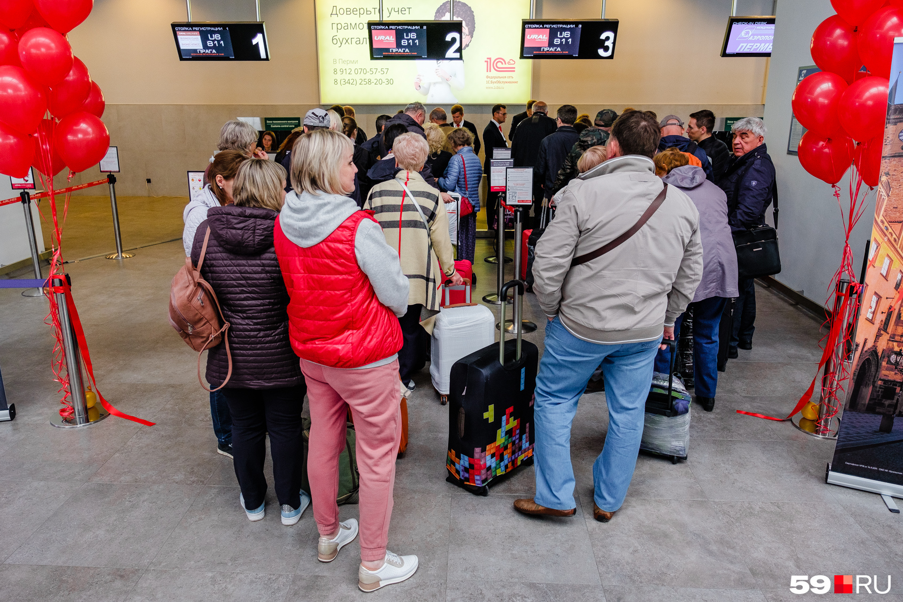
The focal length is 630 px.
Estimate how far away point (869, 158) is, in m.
3.158
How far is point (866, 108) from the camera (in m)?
2.938
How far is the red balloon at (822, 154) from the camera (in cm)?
352.0
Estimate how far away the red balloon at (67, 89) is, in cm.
349.2
